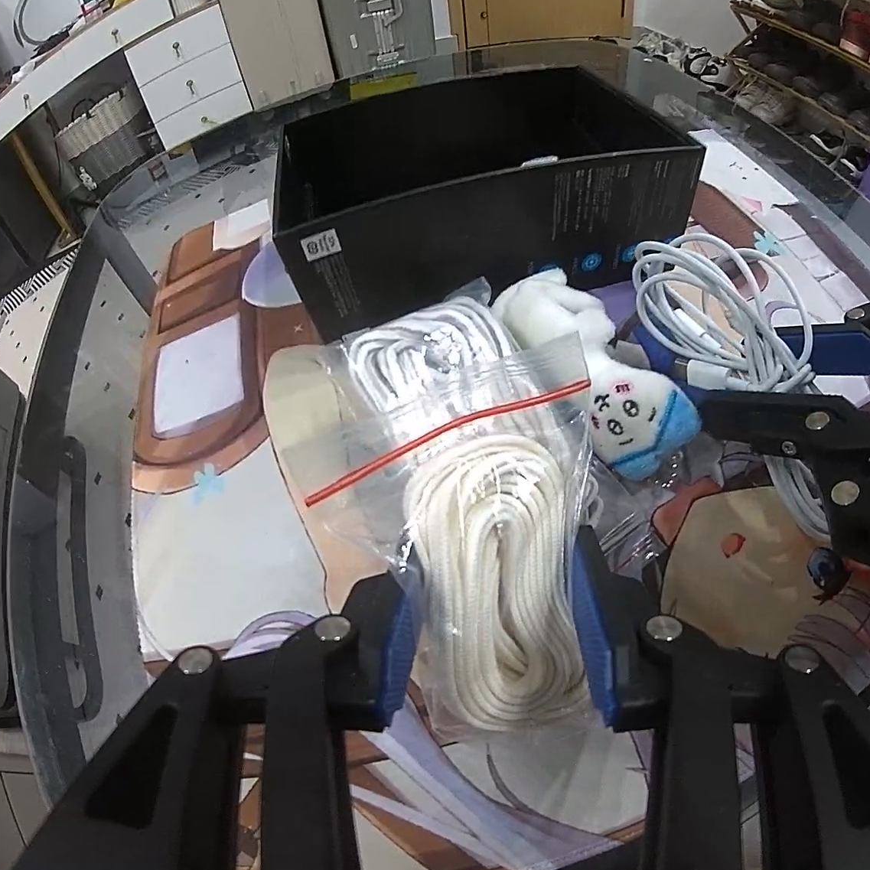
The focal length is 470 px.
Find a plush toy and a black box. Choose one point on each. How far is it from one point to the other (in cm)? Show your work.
Plush toy: at (640, 414), depth: about 15.3 cm
Black box: at (415, 193), depth: about 14.4 cm
Difference in the image plane: about 10.6 cm
Depth difference = 15.3 - 14.4 = 0.9 cm
Distance = sqrt(difference in the image plane^2 + depth difference^2) = sqrt(10.6^2 + 0.9^2) = 10.6 cm
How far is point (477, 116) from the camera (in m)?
0.23
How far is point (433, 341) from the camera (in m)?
0.15
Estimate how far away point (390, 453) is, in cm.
11.2
